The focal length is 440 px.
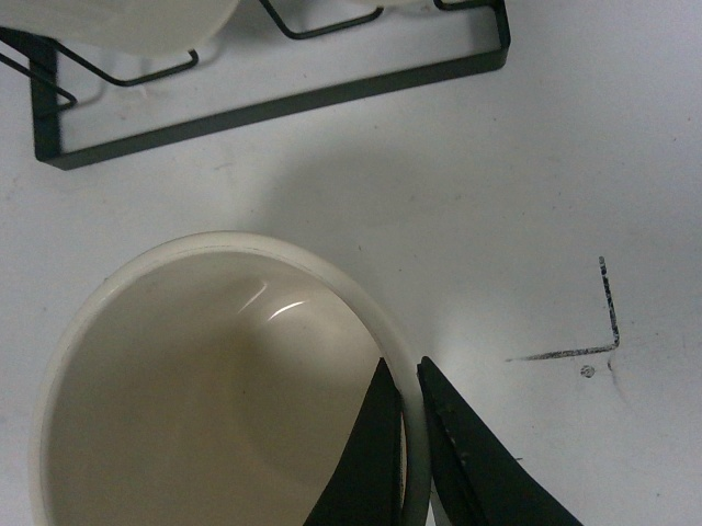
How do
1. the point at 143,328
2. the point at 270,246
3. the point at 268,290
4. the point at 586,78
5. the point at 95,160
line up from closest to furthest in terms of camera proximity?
the point at 270,246
the point at 143,328
the point at 268,290
the point at 586,78
the point at 95,160

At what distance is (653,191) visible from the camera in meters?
0.167

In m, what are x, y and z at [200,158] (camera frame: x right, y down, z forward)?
(-0.072, -0.052, 0.207)

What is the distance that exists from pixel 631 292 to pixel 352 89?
139 millimetres

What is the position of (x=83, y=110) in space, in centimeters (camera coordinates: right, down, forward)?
(-13.4, -7.9, 21.6)

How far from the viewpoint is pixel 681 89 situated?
16.8cm

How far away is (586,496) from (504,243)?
0.100 m

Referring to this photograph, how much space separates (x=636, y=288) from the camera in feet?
0.539

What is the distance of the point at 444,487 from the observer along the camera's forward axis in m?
0.074

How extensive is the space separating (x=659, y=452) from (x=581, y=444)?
2.6 centimetres

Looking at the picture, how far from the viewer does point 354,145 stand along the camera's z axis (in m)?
0.193

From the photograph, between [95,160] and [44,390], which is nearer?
[44,390]

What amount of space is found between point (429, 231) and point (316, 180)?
0.055m

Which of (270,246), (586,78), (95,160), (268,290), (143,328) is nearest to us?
(270,246)

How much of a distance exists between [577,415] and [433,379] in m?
0.111

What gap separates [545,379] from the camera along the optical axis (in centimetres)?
16.8

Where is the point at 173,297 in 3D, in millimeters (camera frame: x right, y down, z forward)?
(-45, 7, 110)

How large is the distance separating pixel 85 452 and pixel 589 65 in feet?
0.709

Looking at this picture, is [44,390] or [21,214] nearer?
[44,390]

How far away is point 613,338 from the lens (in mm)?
164

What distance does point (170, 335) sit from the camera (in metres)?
0.125

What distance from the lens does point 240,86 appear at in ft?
0.669

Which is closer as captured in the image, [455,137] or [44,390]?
[44,390]
